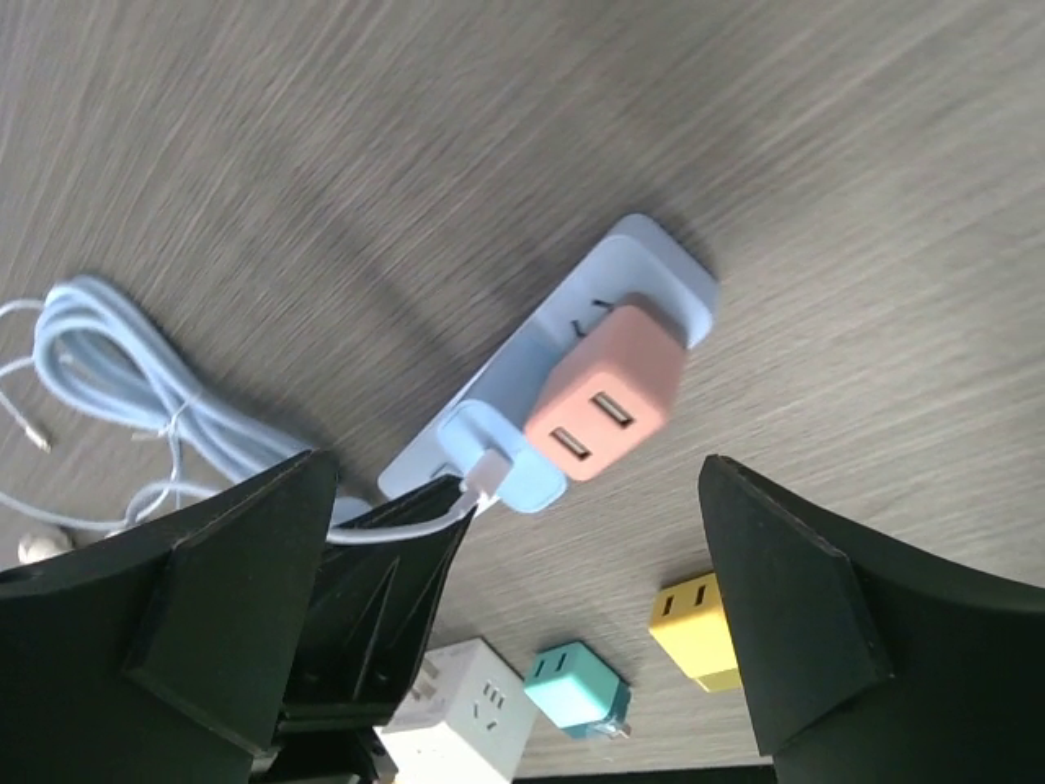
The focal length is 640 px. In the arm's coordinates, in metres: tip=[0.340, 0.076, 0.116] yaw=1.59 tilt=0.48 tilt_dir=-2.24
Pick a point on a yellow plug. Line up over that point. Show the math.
Yellow plug: pixel (688, 619)
Spot straight below the gripper: (558, 399)
Gap right in the image: about 0.045 m
Gap up in the image: about -0.135 m
Image right, in the arm's axes = (cos(yaw), sin(yaw)) = (cos(1.59), sin(1.59)) = (-0.019, 1.000)
Image up, in the arm's axes = (-sin(yaw), cos(yaw)) = (-1.000, -0.019)
Move = gap right * image right + gap up * image up = 0.045 * (-0.019, 1.000) + (-0.135) * (-1.000, -0.019) = (0.134, 0.048) m
New position = tip + move = (0.340, 0.076) + (0.134, 0.048) = (0.474, 0.124) m
Length of the move = sqrt(0.134^2 + 0.048^2) = 0.142 m
Lined up to begin with (within 0.02 m)? 0.142 >= 0.02, so no
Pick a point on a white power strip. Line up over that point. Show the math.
White power strip: pixel (462, 726)
Spot straight below the gripper: (558, 399)
Gap right in the image: about -0.057 m
Gap up in the image: about -0.247 m
Image right, in the arm's axes = (cos(yaw), sin(yaw)) = (cos(1.59), sin(1.59)) = (-0.019, 1.000)
Image up, in the arm's axes = (-sin(yaw), cos(yaw)) = (-1.000, -0.019)
Move = gap right * image right + gap up * image up = -0.057 * (-0.019, 1.000) + (-0.247) * (-1.000, -0.019) = (0.248, -0.052) m
New position = tip + move = (0.340, 0.076) + (0.248, -0.052) = (0.588, 0.024) m
Length of the move = sqrt(0.248^2 + (-0.052)^2) = 0.253 m
Lined up to begin with (within 0.02 m)? 0.253 >= 0.02, so no
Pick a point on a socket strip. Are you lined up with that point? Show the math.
Socket strip: pixel (637, 260)
Spot straight below the gripper: (558, 399)
Gap right in the image: about 0.008 m
Gap up in the image: about 0.026 m
Image right, in the arm's axes = (cos(yaw), sin(yaw)) = (cos(1.59), sin(1.59)) = (-0.019, 1.000)
Image up, in the arm's axes = (-sin(yaw), cos(yaw)) = (-1.000, -0.019)
Move = gap right * image right + gap up * image up = 0.008 * (-0.019, 1.000) + 0.026 * (-1.000, -0.019) = (-0.026, 0.008) m
New position = tip + move = (0.340, 0.076) + (-0.026, 0.008) = (0.314, 0.084) m
Length of the move = sqrt((-0.026)^2 + 0.008^2) = 0.027 m
Lined up (within 0.02 m)? 0.027 >= 0.02, so no
